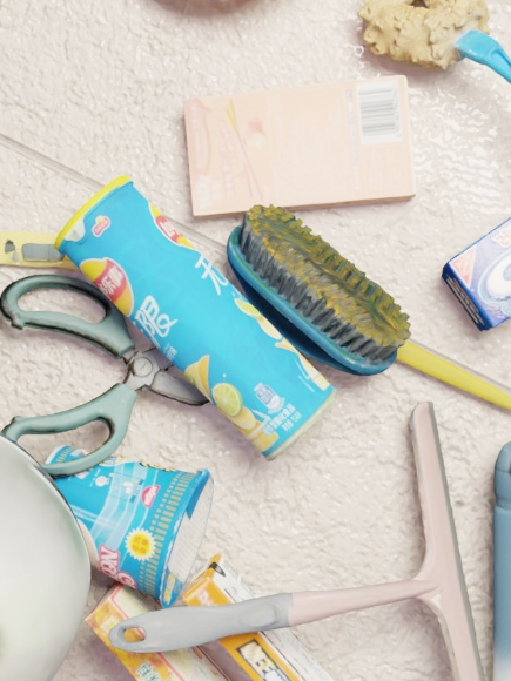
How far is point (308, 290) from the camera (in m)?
0.715
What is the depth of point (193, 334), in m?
0.705
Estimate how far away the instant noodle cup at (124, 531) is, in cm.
75.4
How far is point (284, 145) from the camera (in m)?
0.747
